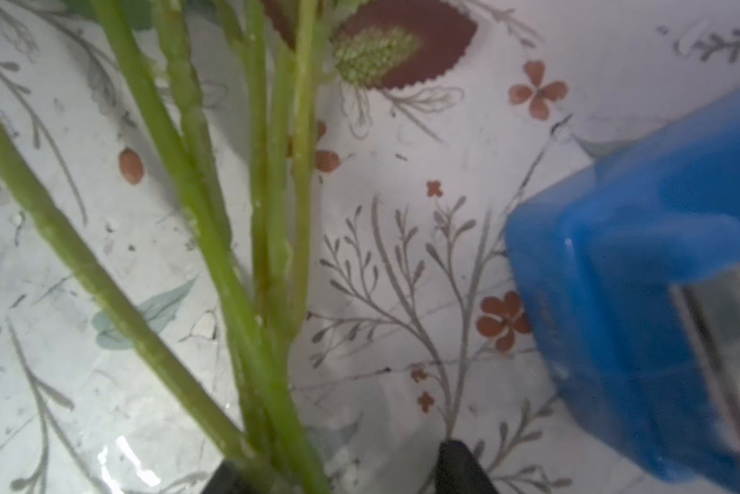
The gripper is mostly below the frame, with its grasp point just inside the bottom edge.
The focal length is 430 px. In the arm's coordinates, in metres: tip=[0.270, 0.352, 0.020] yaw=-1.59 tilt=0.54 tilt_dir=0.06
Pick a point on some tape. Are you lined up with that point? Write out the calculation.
Tape: at (739, 258)
Going straight down, the gripper lands at: (351, 460)
Error right in the image ≈ 0.052 m
Error up in the image ≈ 0.044 m
Image right, in the arm's axes = (cos(yaw), sin(yaw)) = (cos(-1.59), sin(-1.59)) = (-0.019, -1.000)
Image up, in the arm's axes = (-sin(yaw), cos(yaw)) = (1.000, -0.019)
Move = error right × image right + error up × image up = 0.052 × (-0.019, -1.000) + 0.044 × (1.000, -0.019) = (0.043, -0.053) m
Target = tip + move = (0.270, 0.352) + (0.043, -0.053) = (0.313, 0.299) m
Length of the move = √(0.043² + (-0.053)²) = 0.068 m
Lined up (within 0.02 m)? 0.068 ≥ 0.02, so no
